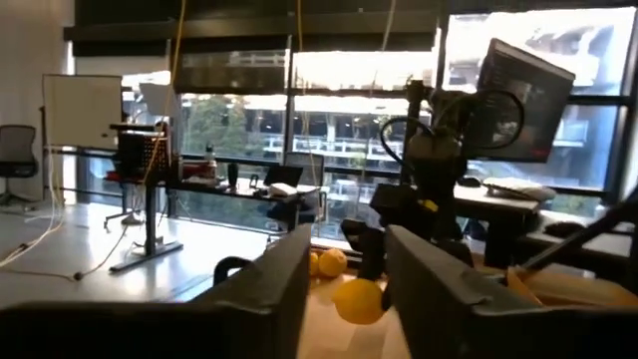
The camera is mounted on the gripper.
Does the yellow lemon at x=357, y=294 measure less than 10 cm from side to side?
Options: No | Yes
Yes

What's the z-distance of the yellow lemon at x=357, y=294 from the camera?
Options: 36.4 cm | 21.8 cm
36.4 cm

